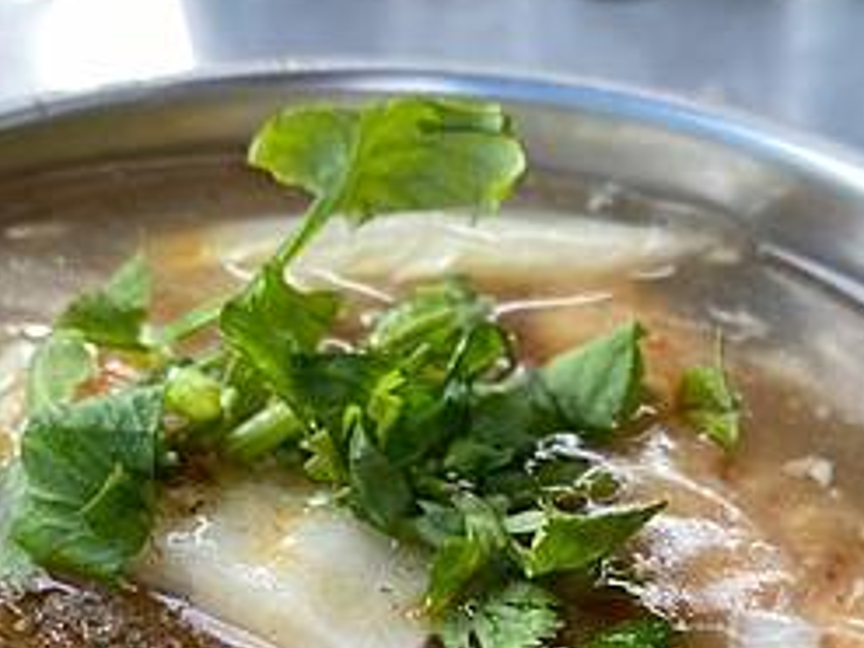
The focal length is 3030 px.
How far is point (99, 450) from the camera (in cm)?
26.4
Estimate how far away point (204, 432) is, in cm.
27.2
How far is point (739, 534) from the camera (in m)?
0.276
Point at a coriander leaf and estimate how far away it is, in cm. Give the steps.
Position in the image: (390, 159)
Opposite edges: (253, 162), (519, 152)
Size in pixels = sqrt((519 - 253)**2 + (162 - 152)**2) = 266 px
Real size ~ 2.4 cm
Distance = focal length * real size / size in pixels = 3030 * 2.4 / 266 = 27.3 cm
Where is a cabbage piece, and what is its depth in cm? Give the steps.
Position in the image: (473, 246)
Opposite edges: (211, 246), (715, 246)
Size in pixels = 715 - 211 = 504 px
Real size ~ 5.2 cm
Distance = focal length * real size / size in pixels = 3030 * 5.2 / 504 = 31.3 cm
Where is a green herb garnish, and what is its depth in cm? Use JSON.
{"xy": [320, 418], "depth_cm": 26.6}
